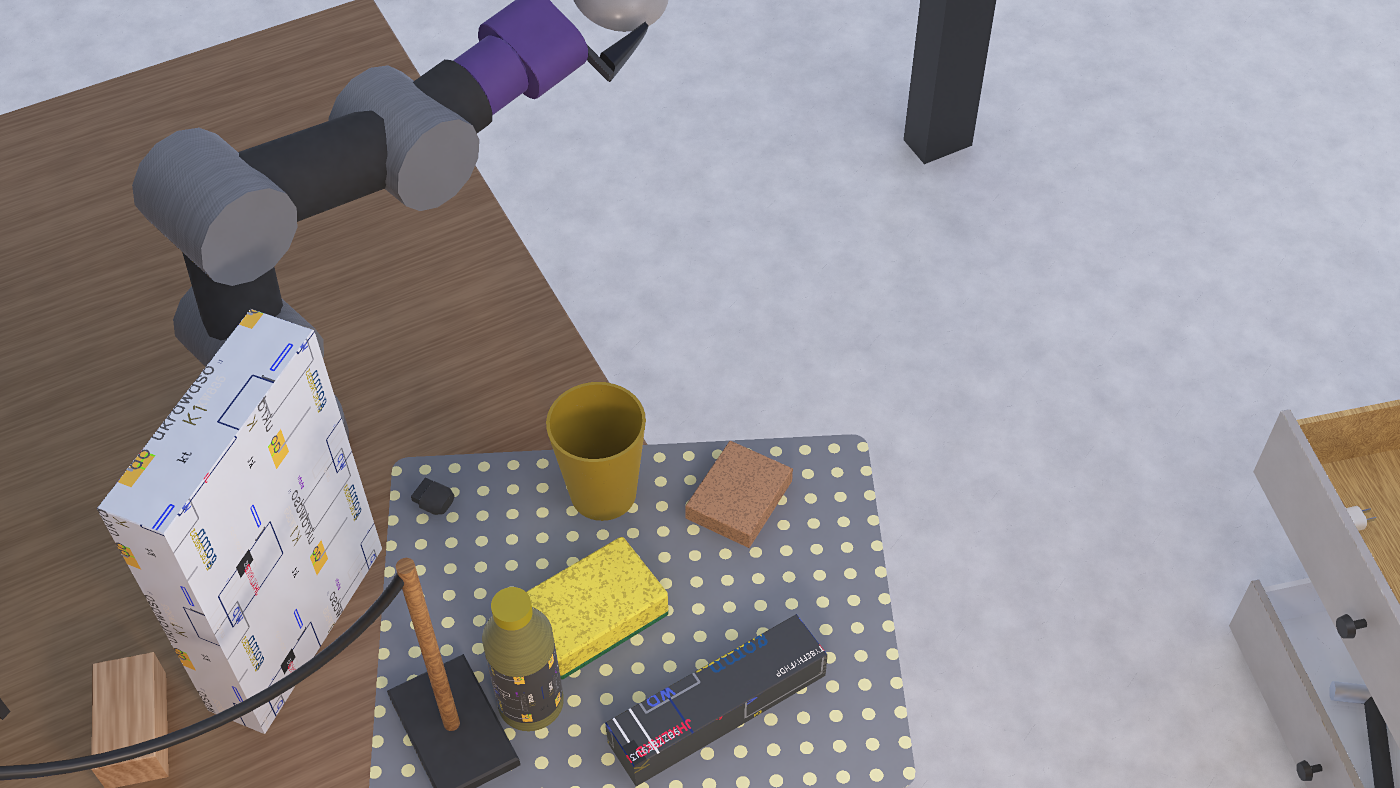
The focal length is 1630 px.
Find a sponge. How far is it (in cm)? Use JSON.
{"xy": [599, 604], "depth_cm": 136.1}
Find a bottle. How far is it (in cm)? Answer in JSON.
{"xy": [522, 662], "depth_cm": 124.2}
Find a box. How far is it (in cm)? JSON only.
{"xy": [247, 516], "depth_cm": 119.1}
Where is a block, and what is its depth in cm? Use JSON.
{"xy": [129, 717], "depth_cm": 129.9}
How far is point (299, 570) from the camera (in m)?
1.298
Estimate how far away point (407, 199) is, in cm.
134.6
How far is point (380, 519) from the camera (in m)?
1.457
